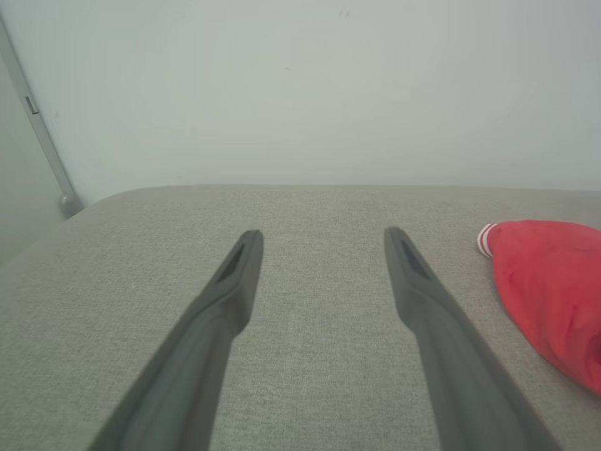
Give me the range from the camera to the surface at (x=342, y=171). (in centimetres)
That's 68.1cm.
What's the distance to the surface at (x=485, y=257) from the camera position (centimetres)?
Maybe 30.0cm.
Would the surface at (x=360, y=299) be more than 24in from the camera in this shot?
no
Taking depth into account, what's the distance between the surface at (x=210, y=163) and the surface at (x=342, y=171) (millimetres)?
approx 298mm
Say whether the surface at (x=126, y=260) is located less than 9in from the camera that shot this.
no
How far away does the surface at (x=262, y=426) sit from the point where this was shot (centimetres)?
About 19.6cm from the camera.
